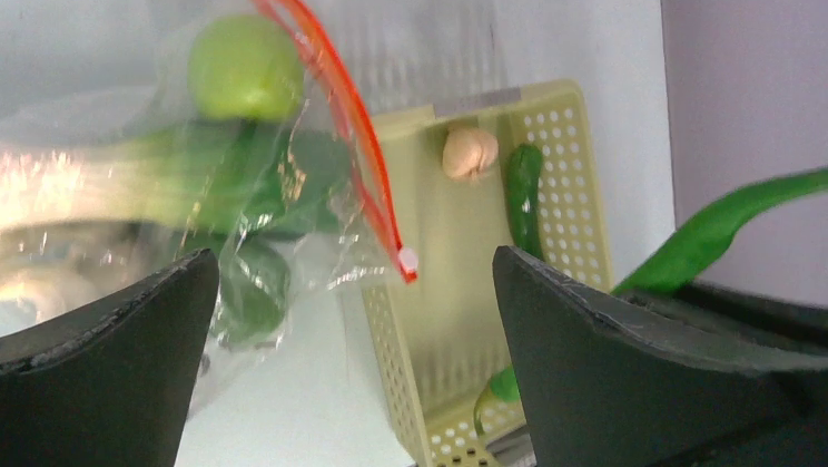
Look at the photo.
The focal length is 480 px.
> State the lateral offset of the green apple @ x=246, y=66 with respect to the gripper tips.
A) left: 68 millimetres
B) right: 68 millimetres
A
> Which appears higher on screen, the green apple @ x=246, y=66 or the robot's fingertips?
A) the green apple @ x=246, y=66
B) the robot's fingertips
A
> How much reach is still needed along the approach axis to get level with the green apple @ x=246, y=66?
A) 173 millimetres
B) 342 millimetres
A
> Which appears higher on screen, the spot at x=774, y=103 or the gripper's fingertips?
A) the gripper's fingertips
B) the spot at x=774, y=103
B
